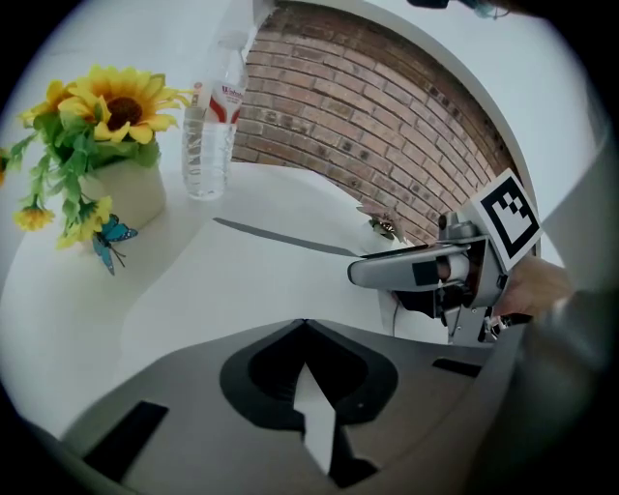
- relative depth the point at x=281, y=224 wrt the point at x=222, y=260: 81 millimeters
- distance camera to the white table @ x=193, y=280: 104 millimeters
- the point at x=356, y=301 distance to camera: 157 millimeters
